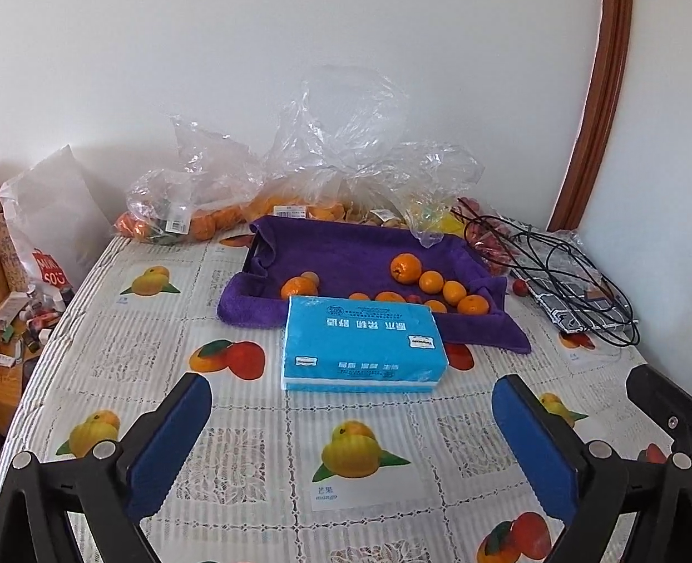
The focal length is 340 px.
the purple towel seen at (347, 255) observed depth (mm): 532
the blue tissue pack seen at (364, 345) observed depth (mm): 309
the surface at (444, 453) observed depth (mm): 282
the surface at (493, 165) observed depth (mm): 664
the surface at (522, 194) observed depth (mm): 715
